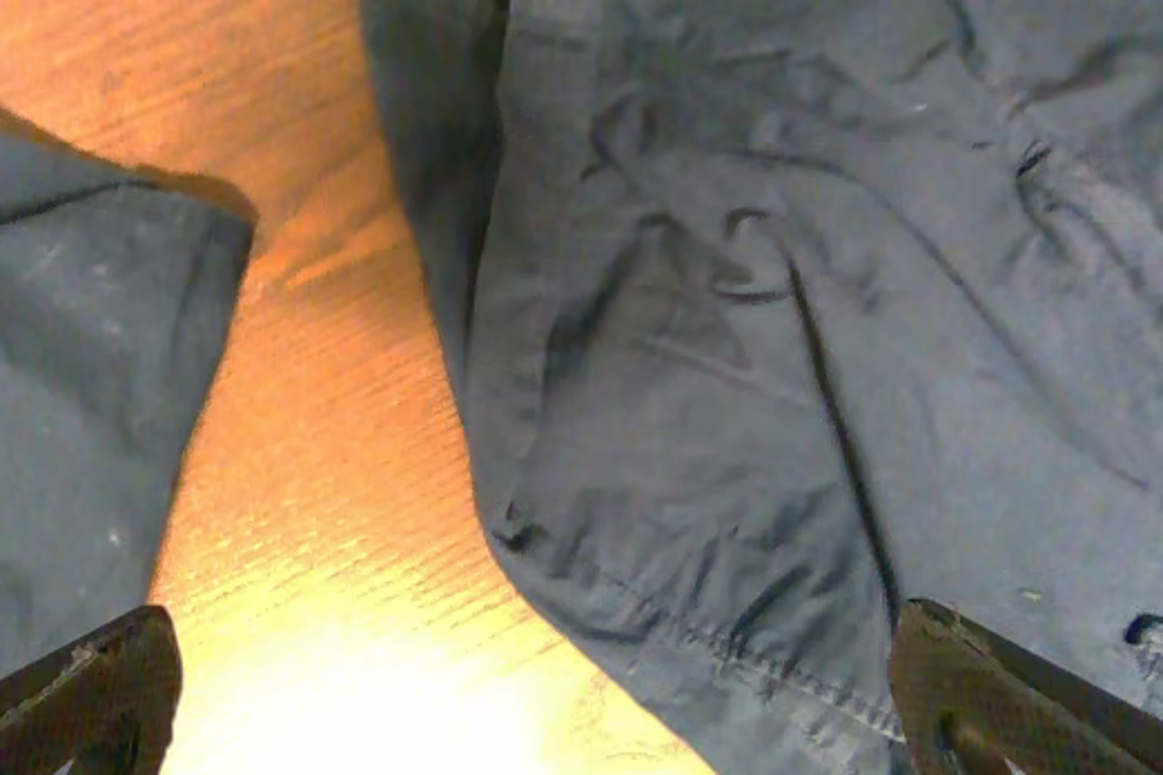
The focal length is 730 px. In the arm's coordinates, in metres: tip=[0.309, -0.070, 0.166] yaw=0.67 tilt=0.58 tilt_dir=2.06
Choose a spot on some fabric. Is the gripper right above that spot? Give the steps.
Fabric: at (834, 234)
Going straight down, the gripper lands at: (473, 556)
Offset right in the image ≈ 0.122 m
Offset up in the image ≈ 0.114 m
Image right, in the arm's axes = (cos(yaw), sin(yaw)) = (cos(0.67), sin(0.67)) = (0.784, 0.621)
Image up, in the arm's axes = (-sin(yaw), cos(yaw)) = (-0.621, 0.784)
Move = offset right × image right + offset up × image up = 0.122 × (0.784, 0.621) + 0.114 × (-0.621, 0.784) = (0.025, 0.165) m
New position = tip + move = (0.309, -0.070) + (0.025, 0.165) = (0.334, 0.095) m
Distance to move = √(0.025² + 0.165²) = 0.167 m
Lined up (within 0.02 m)? 0.167 ≥ 0.02, so no
